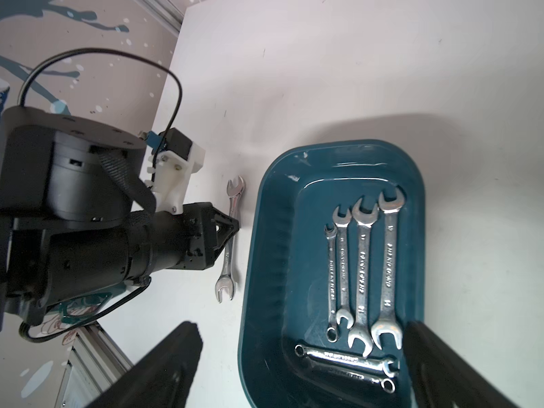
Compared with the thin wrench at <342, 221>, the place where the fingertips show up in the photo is lower.
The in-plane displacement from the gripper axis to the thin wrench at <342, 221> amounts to 0.051 m right and 0.048 m down.
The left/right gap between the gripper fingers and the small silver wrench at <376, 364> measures 0.076 m right.
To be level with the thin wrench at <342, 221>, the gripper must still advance 0.165 m.
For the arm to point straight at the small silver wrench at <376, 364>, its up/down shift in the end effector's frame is 0.142 m down.
